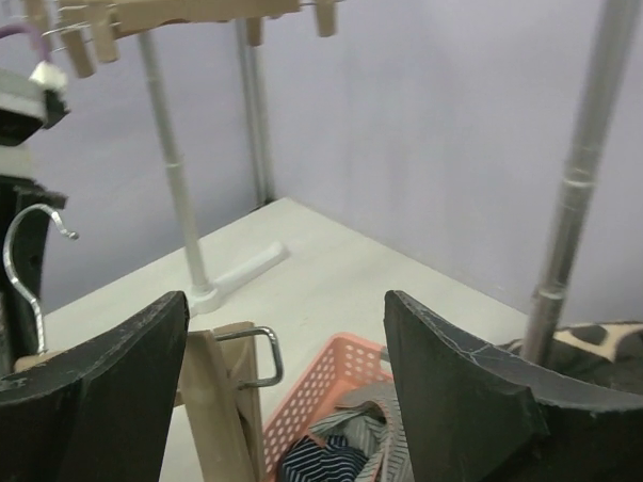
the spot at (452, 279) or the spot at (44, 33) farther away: The spot at (452, 279).
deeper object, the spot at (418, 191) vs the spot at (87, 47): The spot at (418, 191).
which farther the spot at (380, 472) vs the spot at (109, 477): The spot at (380, 472).
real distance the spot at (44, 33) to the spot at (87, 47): 71 millimeters.
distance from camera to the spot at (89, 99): 743 millimeters.
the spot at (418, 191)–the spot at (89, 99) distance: 573 millimeters.
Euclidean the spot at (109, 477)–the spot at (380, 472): 392 millimeters.
